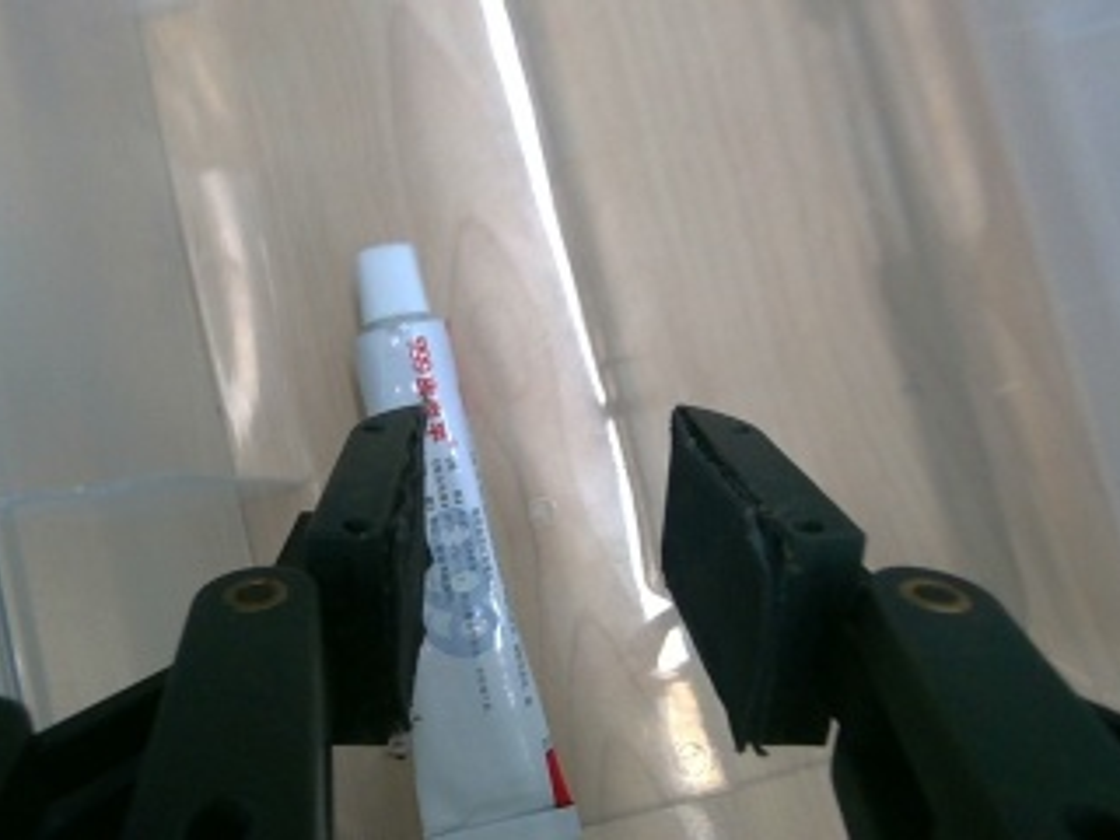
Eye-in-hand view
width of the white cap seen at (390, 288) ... 0.013 meters
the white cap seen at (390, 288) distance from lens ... 0.169 meters
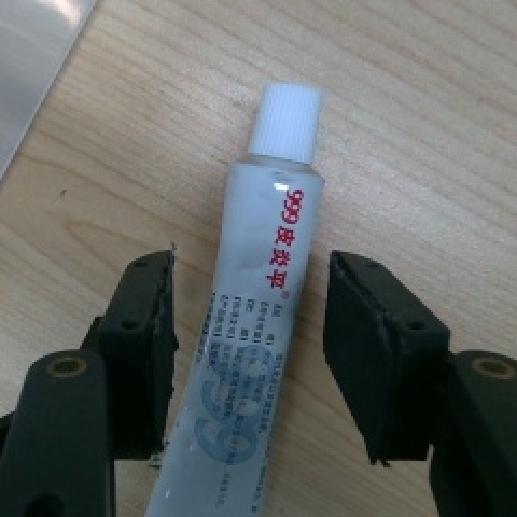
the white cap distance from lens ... 0.107 meters
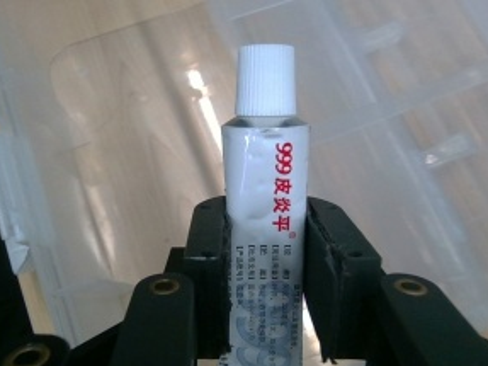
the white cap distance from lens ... 0.090 meters
